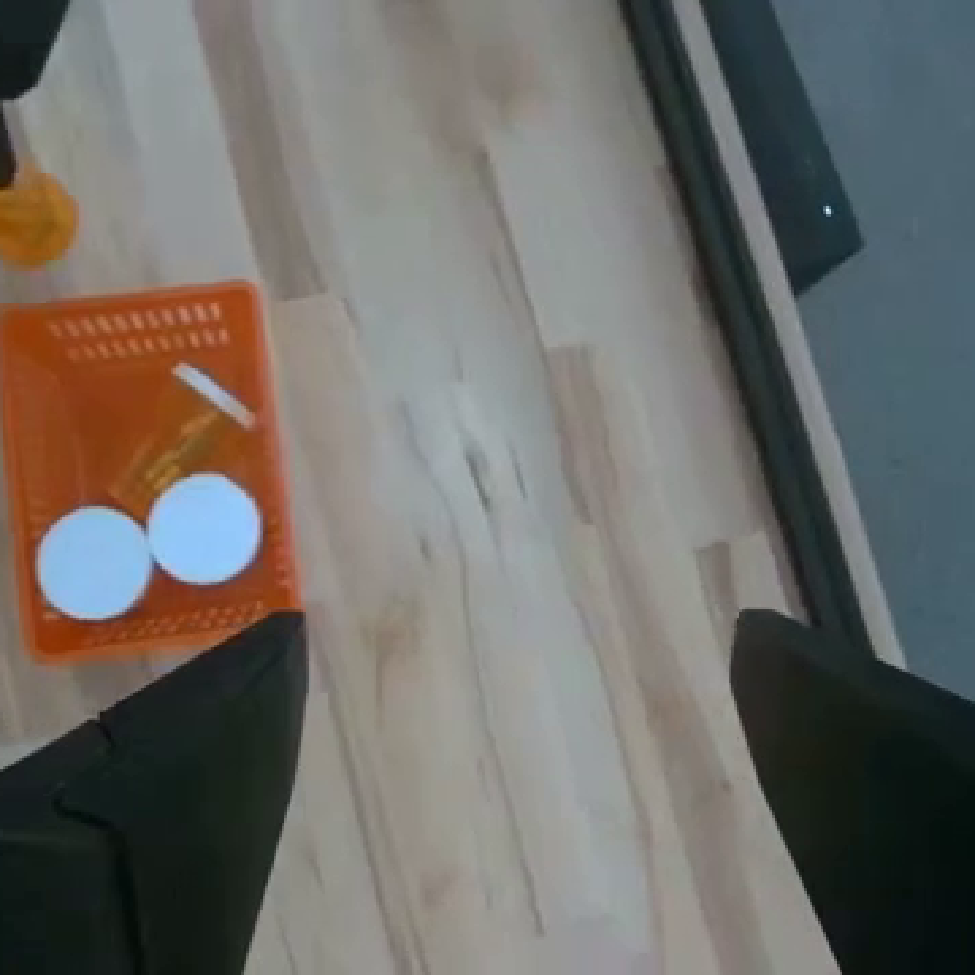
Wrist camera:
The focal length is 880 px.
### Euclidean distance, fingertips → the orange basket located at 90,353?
about 14.2 inches

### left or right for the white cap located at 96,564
left

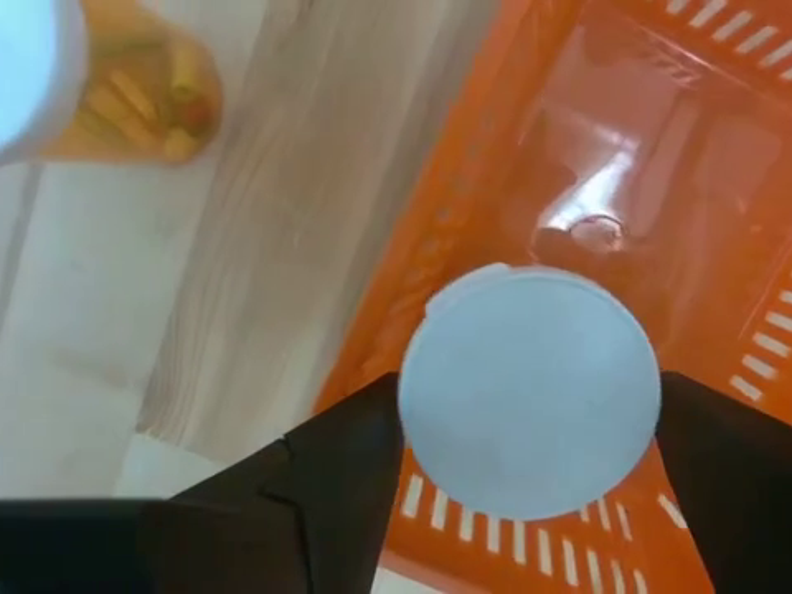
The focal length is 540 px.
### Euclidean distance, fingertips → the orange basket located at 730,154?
about 3.8 inches

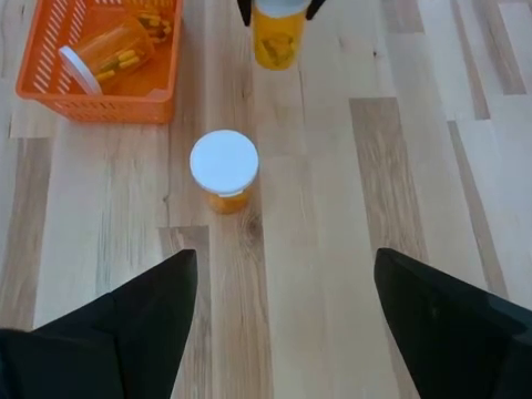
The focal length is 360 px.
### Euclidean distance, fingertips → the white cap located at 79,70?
about 10.5 inches

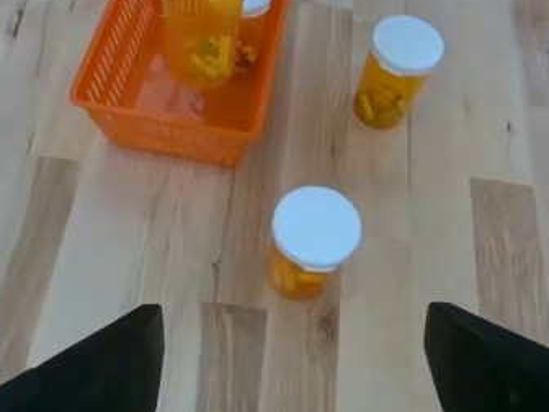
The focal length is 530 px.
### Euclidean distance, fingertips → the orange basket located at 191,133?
about 8.6 inches

